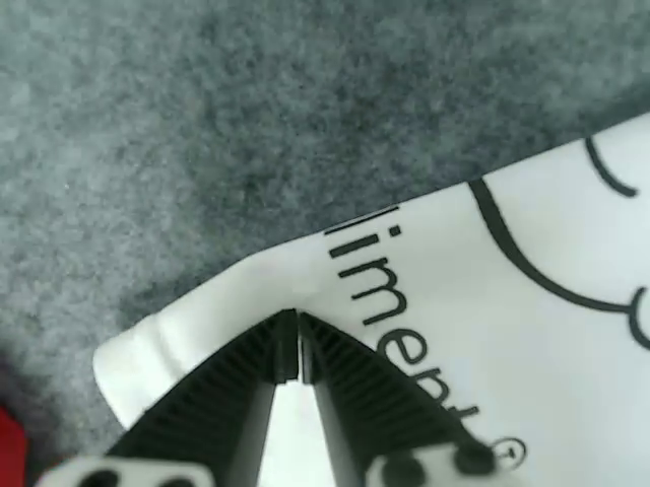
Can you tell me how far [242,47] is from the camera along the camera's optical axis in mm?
101

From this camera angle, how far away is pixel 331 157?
108mm

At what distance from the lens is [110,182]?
110 mm

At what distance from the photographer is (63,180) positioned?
0.110 meters

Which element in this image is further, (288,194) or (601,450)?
(601,450)

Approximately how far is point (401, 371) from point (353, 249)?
0.031 metres

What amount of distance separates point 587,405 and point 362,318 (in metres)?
0.068

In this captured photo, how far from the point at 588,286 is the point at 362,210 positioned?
0.197ft

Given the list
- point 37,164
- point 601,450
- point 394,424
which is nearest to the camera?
point 394,424

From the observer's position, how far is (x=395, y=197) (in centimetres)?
11.1

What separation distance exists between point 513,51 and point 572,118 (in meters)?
0.021

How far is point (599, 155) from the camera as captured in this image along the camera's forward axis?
0.343 feet

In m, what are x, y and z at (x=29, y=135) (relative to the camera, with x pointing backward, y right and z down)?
(-0.107, -0.068, -0.025)

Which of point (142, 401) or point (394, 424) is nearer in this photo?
point (394, 424)

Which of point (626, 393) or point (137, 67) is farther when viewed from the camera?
point (626, 393)

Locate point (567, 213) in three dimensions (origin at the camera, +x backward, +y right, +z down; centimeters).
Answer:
(-11.0, 5.8, -0.7)

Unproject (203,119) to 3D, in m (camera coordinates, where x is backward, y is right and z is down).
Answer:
(-0.106, -0.027, -0.029)

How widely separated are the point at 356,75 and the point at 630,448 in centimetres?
13.0

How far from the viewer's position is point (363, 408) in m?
0.092

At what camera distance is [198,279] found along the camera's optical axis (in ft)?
0.389

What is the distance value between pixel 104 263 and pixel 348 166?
0.219ft

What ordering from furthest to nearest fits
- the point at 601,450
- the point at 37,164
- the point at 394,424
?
the point at 601,450 > the point at 37,164 > the point at 394,424

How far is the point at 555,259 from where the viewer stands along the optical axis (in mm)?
114
